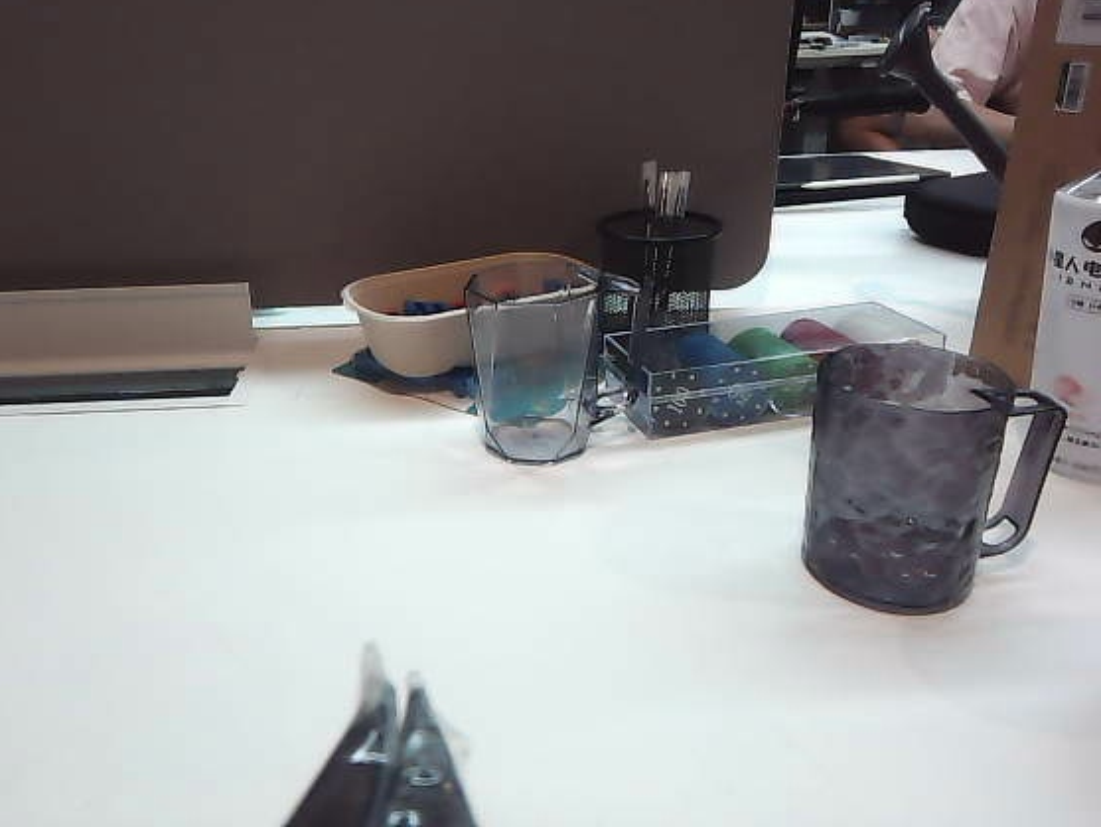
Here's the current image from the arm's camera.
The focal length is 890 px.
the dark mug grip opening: 4 inches
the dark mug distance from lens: 15 inches
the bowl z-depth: 23 inches
